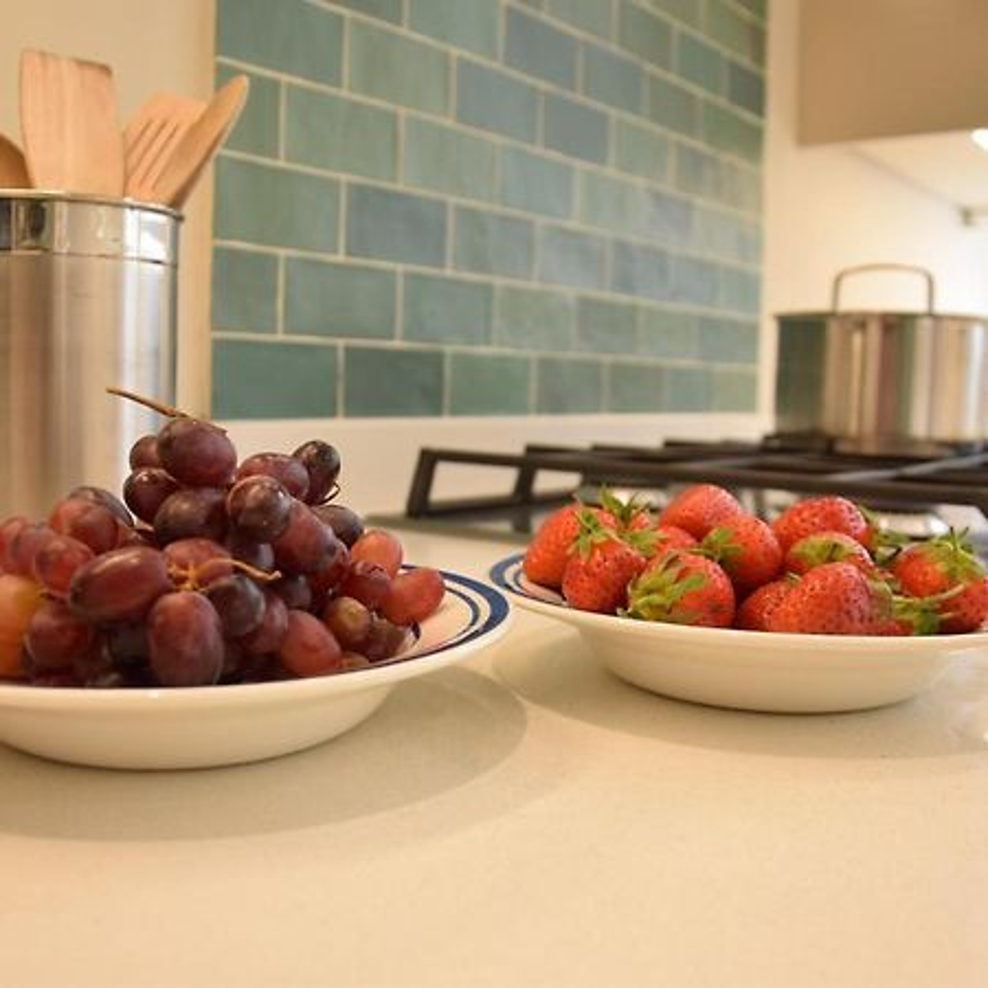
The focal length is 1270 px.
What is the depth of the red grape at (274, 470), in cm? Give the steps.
Endpoints: (238, 465), (309, 488)
Real size ≈ 3.0 cm
Size in the image = √((309 - 238)² + (488 - 465)²) = 75 px
Distance = focal length × real size / size in the image = 1270 × 3.0 / 75 = 50.8 cm
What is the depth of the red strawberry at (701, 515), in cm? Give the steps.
Endpoints: (661, 525), (721, 487)
Real size ≈ 3.5 cm
Size in the image = √((721 - 661)² + (525 - 487)²) = 71 px
Distance = focal length × real size / size in the image = 1270 × 3.5 / 71 = 62.6 cm
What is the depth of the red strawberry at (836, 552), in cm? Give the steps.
Endpoints: (786, 562), (874, 562)
Real size ≈ 4.0 cm
Size in the image = 874 - 786 = 88 px
Distance = focal length × real size / size in the image = 1270 × 4.0 / 88 = 57.7 cm
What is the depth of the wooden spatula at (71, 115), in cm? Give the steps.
Endpoints: (71, 58), (72, 194)
Real size ≈ 8.3 cm
Size in the image = √((72 - 71)² + (194 - 58)²) = 136 px
Distance = focal length × real size / size in the image = 1270 × 8.3 / 136 = 77.5 cm
